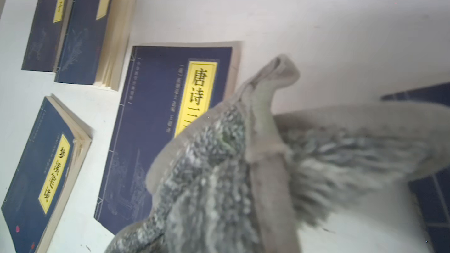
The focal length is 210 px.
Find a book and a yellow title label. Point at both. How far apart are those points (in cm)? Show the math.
Book: at (56, 147), depth: about 28.4 cm
Yellow title label: at (52, 180), depth: about 27.7 cm
Offset in the image plane: about 3.8 cm
Depth offset = 28.4 - 27.7 = 0.7 cm
Straight-line distance = sqrt(offset in the image plane^2 + depth offset^2) = sqrt(3.8^2 + 0.7^2) = 3.9 cm
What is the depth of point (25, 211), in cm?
30.0
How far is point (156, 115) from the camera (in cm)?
21.8
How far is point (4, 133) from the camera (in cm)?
38.8
